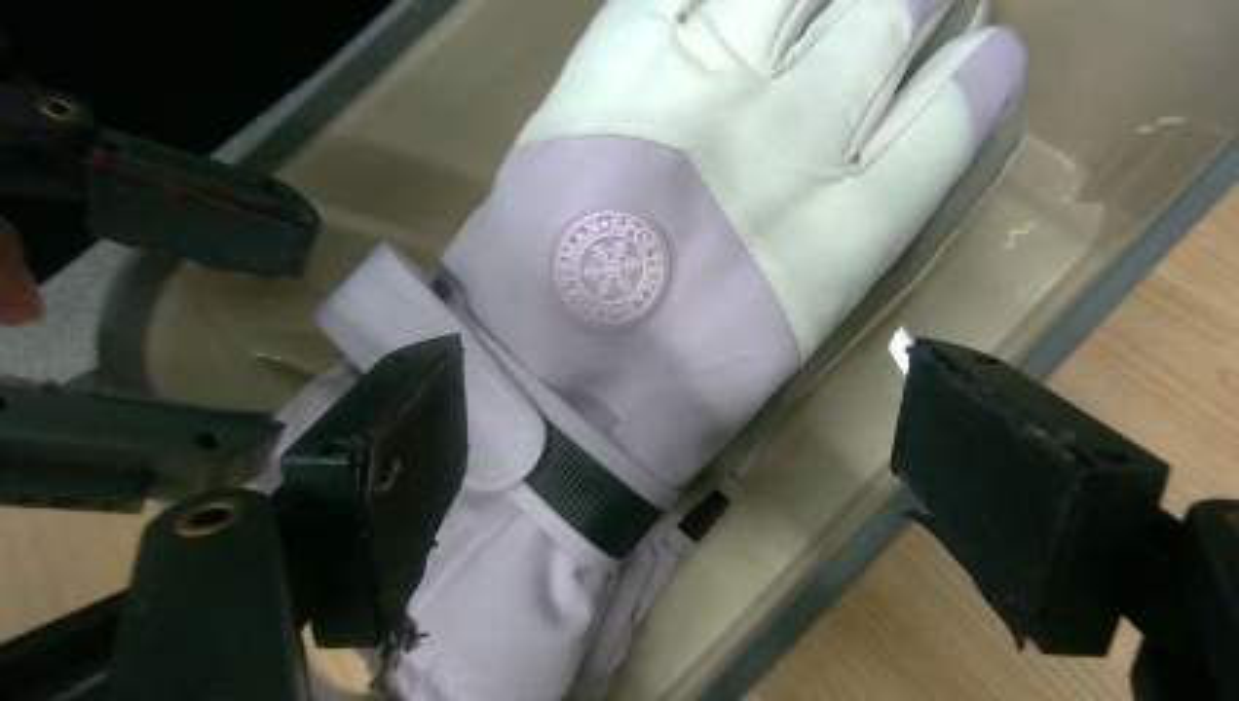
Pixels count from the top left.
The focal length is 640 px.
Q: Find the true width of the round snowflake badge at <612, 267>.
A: 27 mm
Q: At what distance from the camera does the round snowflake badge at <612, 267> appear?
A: 154 mm
